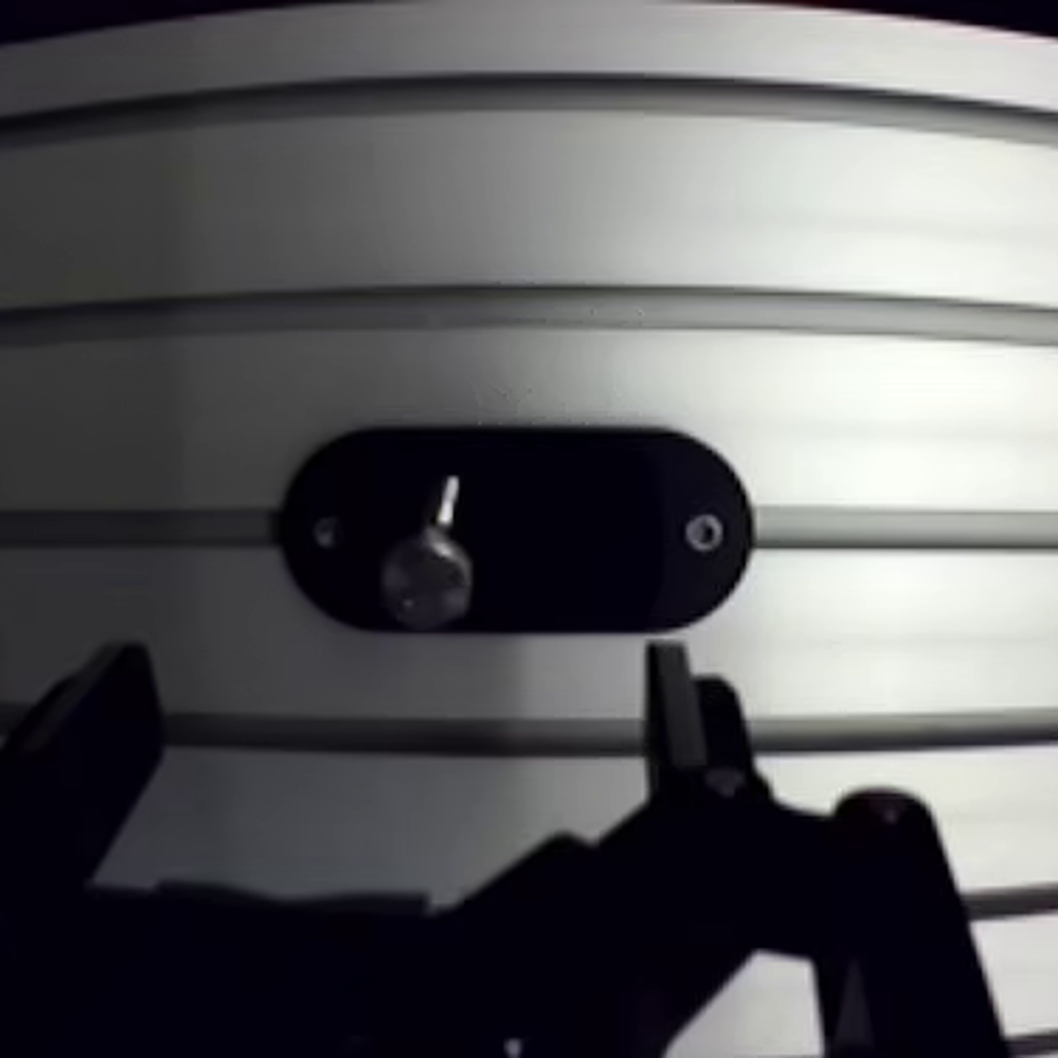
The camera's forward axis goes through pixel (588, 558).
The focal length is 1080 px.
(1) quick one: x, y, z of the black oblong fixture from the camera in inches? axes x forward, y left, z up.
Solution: [9.1, 0.0, 0.5]
